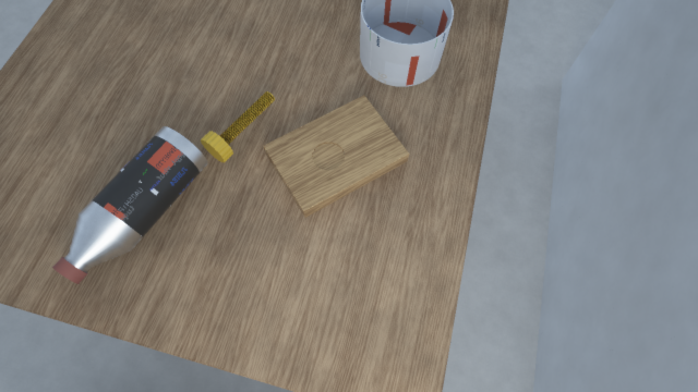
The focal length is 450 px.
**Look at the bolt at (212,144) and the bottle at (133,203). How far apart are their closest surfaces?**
approximately 15 millimeters

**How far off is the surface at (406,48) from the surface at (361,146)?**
approximately 129 millimeters

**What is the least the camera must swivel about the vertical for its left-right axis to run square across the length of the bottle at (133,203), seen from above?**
approximately 32°

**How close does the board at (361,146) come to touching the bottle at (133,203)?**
approximately 67 millimeters

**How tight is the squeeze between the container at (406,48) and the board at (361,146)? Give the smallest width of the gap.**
approximately 43 millimeters

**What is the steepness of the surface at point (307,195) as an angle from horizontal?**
approximately 0°

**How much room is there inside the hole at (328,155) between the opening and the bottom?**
approximately 3 millimeters

